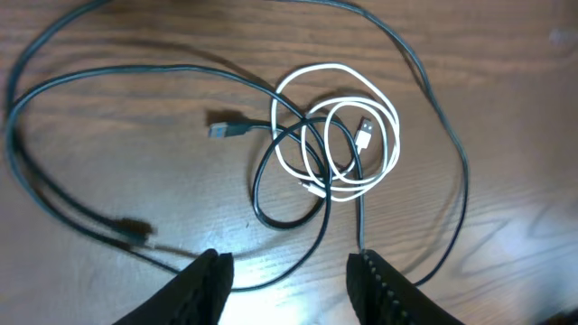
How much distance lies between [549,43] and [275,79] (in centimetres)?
36.7

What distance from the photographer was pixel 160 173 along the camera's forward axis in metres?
0.23

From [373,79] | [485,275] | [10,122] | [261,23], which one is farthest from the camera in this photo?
[485,275]

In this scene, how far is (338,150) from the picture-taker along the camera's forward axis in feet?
0.92

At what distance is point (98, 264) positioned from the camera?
220mm

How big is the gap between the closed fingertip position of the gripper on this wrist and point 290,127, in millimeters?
165

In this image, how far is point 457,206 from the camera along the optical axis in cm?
34.5

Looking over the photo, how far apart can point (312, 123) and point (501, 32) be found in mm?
266

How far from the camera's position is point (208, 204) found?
9.57 inches

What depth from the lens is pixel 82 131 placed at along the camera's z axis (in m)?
0.21

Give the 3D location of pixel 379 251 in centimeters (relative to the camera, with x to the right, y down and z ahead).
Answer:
(9.5, 9.5, 31.3)

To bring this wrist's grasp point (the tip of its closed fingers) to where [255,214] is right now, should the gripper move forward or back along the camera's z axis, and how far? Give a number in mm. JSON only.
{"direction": "forward", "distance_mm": 163}

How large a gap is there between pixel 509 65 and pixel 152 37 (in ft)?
1.27

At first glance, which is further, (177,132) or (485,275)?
(485,275)

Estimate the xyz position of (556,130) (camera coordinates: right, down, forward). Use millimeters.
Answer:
(360, -44, 393)

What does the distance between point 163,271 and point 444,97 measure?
32.4 centimetres

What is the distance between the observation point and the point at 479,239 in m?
0.37

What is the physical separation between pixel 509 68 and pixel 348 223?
27.4cm

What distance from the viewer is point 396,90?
0.29m

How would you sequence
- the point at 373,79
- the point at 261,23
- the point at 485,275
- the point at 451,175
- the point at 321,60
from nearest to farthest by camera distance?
the point at 261,23 → the point at 321,60 → the point at 373,79 → the point at 451,175 → the point at 485,275

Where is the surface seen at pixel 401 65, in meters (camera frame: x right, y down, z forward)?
(0.110, -0.098, 0.292)

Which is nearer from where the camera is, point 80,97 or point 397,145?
point 80,97

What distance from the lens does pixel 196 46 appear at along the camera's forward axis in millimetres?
225

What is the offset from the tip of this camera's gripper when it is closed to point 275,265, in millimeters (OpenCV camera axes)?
(-13, 62, 177)

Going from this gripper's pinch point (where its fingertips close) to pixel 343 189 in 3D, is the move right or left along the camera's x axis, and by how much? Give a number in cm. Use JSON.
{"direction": "right", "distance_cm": 5.1}

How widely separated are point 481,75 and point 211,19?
0.982 feet
